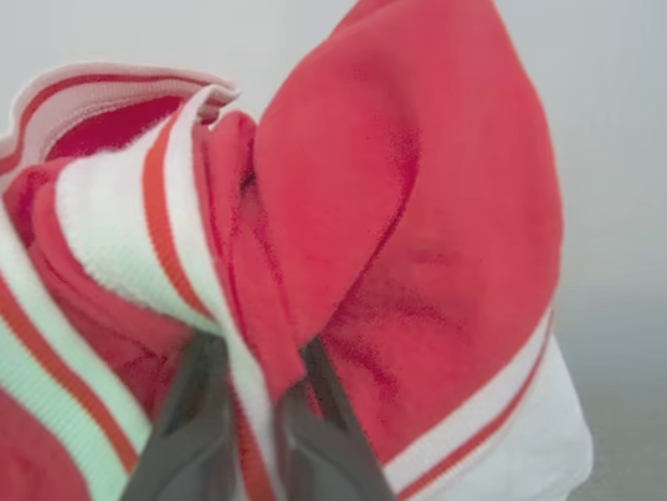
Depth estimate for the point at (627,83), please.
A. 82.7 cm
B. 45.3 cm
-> B. 45.3 cm
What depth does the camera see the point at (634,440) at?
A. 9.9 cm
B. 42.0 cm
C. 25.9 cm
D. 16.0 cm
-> B. 42.0 cm
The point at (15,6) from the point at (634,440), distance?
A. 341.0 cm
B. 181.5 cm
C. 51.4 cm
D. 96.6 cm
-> C. 51.4 cm
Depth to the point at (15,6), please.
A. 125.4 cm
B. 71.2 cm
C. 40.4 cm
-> C. 40.4 cm
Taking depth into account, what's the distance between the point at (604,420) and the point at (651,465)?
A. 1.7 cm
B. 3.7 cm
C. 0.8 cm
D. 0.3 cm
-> B. 3.7 cm
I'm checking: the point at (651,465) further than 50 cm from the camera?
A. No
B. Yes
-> A. No
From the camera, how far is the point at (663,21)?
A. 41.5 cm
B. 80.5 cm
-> A. 41.5 cm
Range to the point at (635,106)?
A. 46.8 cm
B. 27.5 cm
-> A. 46.8 cm
